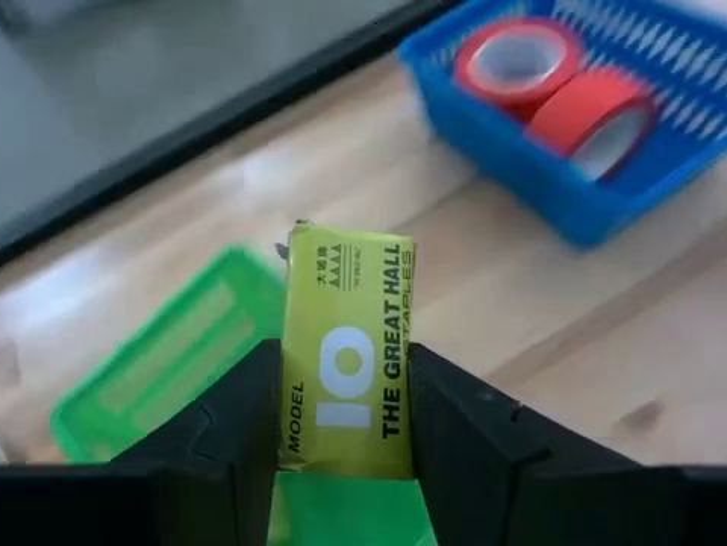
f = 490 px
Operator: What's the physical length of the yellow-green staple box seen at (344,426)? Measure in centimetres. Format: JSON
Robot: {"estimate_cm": 5.0}
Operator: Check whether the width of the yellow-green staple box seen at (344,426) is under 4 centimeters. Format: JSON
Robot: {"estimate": true}
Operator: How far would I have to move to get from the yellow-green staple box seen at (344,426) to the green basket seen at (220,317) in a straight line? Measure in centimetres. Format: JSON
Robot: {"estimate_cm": 15.9}
